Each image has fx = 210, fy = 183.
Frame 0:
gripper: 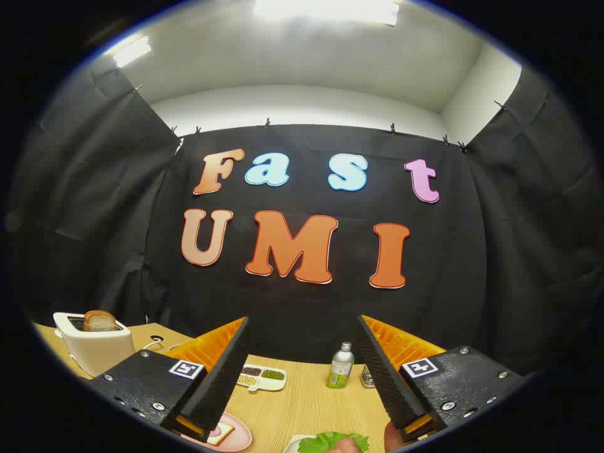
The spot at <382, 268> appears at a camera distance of 784mm.
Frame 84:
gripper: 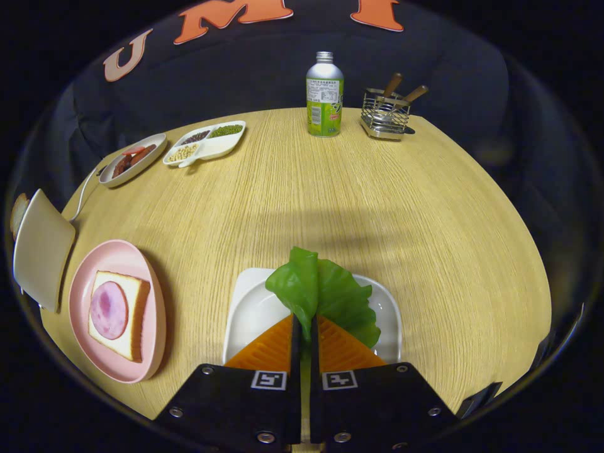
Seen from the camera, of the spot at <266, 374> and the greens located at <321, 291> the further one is the greens located at <321, 291>.
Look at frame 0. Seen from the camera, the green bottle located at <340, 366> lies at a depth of 406mm.
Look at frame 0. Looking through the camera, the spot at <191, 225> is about 1020mm away.
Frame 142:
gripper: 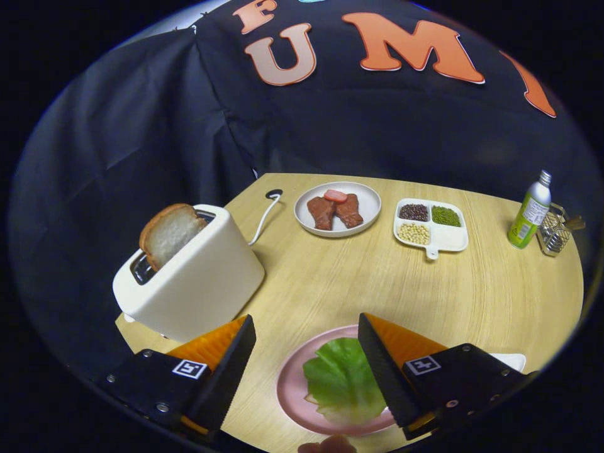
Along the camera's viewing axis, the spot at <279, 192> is 623mm out.
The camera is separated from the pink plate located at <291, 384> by 183mm.
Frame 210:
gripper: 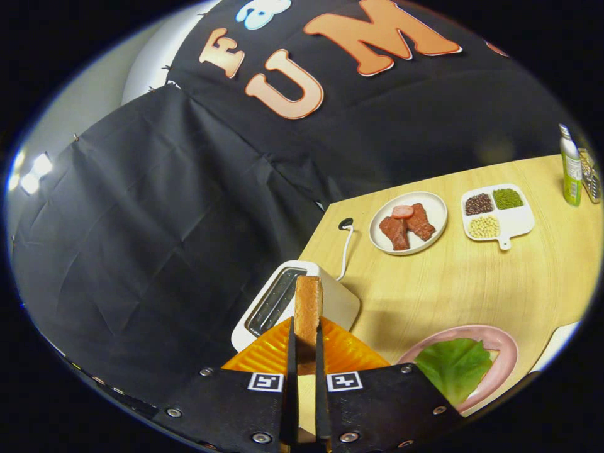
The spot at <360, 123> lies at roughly 605mm from the camera.
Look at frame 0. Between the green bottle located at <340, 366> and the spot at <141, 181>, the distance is 1547mm.
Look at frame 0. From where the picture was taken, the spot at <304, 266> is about 822mm away.
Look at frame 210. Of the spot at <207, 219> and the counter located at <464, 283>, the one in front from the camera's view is the counter located at <464, 283>.
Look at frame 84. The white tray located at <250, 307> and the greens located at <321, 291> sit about 68mm from each other.
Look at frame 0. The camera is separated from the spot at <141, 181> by 1047mm.
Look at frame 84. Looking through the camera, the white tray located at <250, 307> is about 162mm away.
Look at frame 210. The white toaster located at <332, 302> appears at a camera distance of 308mm.
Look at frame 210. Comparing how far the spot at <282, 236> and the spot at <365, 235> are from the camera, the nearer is the spot at <365, 235>.
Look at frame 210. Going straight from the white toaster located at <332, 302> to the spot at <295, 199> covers 808mm.
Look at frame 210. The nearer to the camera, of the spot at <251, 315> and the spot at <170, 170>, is the spot at <251, 315>.
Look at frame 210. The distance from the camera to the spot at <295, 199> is 1055mm.
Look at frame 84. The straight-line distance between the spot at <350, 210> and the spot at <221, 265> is 152mm.
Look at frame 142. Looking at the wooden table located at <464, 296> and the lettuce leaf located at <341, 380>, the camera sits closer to the lettuce leaf.
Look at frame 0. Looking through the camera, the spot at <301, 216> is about 928mm away.
